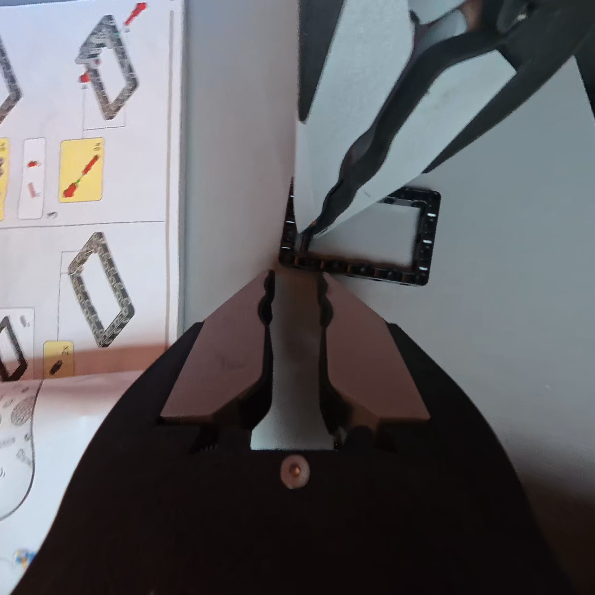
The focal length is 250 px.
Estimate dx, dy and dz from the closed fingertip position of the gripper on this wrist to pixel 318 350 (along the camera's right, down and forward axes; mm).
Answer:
(13, 48, 1)

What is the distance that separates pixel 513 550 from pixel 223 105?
22.5 centimetres

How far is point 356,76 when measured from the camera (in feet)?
0.270

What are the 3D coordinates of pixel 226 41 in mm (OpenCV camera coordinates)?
(-47, -169, 164)

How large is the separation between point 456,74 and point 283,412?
172mm

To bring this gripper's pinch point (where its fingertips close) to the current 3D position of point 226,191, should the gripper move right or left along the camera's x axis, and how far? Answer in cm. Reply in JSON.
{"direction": "left", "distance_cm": 4.5}

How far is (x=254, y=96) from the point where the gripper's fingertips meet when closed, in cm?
11.9

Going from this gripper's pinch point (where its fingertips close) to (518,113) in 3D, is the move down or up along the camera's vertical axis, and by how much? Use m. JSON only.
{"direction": "up", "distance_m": 0.096}

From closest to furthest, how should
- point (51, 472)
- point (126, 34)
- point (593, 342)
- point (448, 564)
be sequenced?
1. point (448, 564)
2. point (51, 472)
3. point (593, 342)
4. point (126, 34)

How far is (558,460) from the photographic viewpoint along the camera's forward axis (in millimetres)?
141

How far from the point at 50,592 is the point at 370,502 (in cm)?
5.1

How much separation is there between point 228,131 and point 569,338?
24.1cm

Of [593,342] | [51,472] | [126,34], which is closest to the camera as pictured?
[51,472]

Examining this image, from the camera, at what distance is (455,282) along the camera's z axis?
149mm

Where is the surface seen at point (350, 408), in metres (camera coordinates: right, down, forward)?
(0.014, 0.030, 0.067)

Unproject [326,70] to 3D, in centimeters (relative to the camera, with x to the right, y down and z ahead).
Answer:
(0.9, -7.3, 8.0)

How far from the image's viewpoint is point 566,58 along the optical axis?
8.2cm

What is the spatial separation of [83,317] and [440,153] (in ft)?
0.710

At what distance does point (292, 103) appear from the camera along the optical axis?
0.525 feet

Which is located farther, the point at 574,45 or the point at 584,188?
the point at 584,188

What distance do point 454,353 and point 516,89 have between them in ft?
0.403

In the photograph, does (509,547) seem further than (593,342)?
No

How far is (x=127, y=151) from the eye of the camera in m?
0.162

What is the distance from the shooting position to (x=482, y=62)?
0.265 ft

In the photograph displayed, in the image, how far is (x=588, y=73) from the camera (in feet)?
0.532

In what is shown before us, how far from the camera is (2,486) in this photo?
0.119 m
